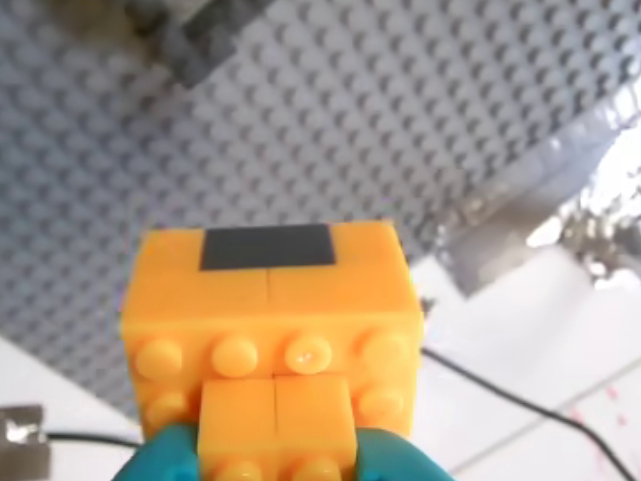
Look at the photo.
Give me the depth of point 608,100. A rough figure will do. Approximately 9 inches
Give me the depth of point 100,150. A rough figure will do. Approximately 7 inches
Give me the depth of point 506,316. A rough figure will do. Approximately 12 inches
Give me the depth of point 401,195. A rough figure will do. Approximately 9 inches
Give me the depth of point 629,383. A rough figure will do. Approximately 14 inches
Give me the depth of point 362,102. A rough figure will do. Approximately 8 inches
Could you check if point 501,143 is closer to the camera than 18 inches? Yes
